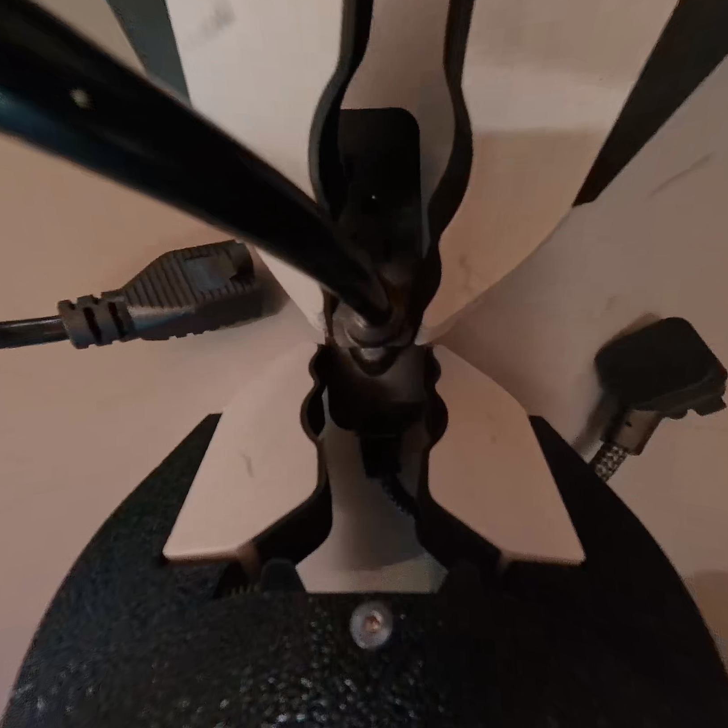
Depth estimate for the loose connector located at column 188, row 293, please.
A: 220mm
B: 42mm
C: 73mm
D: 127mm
D

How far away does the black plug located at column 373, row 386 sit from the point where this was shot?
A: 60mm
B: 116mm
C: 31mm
B

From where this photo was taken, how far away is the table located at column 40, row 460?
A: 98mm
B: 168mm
B

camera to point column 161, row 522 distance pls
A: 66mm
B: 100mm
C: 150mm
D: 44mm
A

